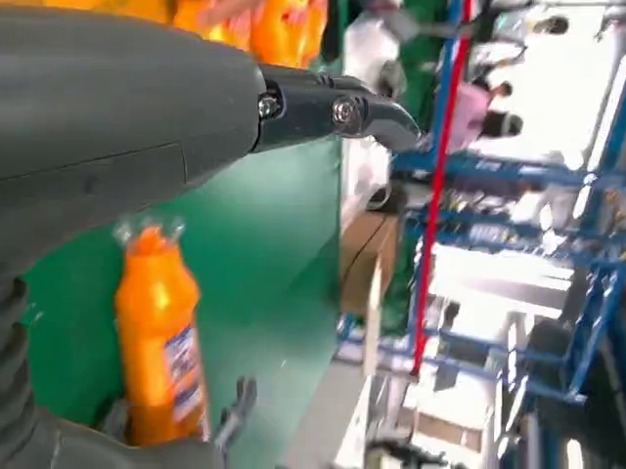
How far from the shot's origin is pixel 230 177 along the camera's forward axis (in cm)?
54.8

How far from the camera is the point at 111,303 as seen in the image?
40.1 cm

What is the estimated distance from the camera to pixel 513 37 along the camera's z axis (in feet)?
9.321

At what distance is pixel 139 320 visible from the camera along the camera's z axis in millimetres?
377

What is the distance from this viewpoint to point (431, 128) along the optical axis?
2207mm
